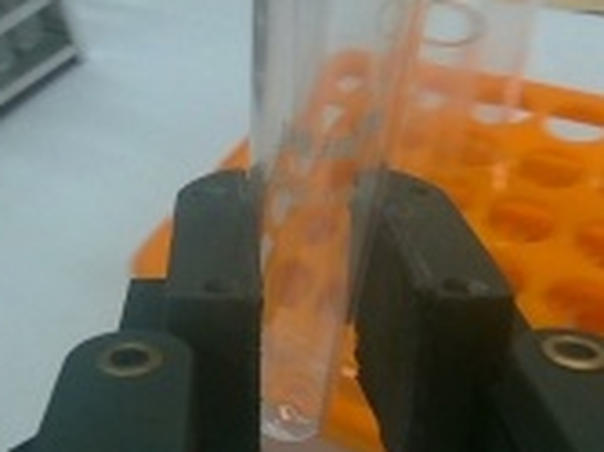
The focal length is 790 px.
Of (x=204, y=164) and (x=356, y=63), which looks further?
(x=204, y=164)

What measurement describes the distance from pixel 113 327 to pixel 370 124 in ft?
0.657

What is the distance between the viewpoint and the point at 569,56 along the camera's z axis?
0.348 metres

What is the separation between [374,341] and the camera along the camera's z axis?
0.306 feet

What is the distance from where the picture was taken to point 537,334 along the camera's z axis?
79 mm

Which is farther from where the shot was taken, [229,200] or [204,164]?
[204,164]

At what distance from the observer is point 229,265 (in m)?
0.081

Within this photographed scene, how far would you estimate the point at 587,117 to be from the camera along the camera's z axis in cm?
24.0

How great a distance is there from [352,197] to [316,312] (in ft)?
0.060

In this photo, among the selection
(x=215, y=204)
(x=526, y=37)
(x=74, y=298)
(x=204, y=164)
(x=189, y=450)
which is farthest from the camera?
(x=204, y=164)

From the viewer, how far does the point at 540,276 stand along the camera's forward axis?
0.631 ft

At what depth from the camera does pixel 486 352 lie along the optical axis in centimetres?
7.9

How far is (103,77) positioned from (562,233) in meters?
0.245

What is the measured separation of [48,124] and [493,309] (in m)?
0.306

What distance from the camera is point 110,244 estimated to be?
0.288 m

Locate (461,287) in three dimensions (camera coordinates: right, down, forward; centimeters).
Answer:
(1.6, 0.6, 7.9)

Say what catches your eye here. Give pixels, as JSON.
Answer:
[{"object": "clear tube", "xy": [334, 121]}]

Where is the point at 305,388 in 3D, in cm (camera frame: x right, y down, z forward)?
(0.0, 2.1, 10.2)
